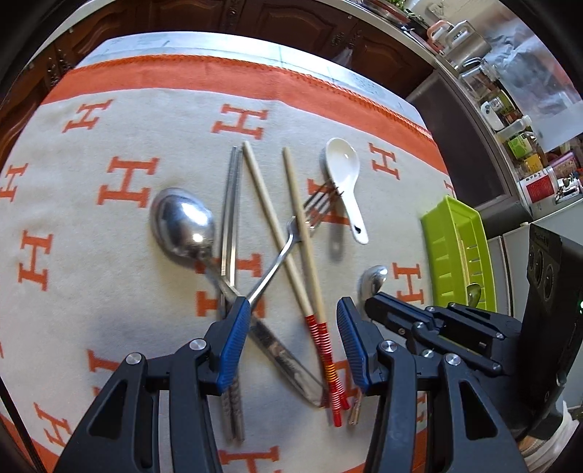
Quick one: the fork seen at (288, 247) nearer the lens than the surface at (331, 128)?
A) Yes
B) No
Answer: A) Yes
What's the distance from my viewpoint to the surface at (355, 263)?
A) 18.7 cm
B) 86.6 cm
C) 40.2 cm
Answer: A) 18.7 cm
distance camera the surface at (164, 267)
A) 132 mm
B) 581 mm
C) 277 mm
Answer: A) 132 mm
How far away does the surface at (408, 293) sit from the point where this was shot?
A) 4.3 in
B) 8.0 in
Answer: B) 8.0 in
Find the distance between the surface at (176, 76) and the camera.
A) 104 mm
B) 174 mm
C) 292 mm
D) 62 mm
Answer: B) 174 mm
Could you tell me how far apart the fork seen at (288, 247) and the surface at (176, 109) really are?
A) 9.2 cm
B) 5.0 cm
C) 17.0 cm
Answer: C) 17.0 cm
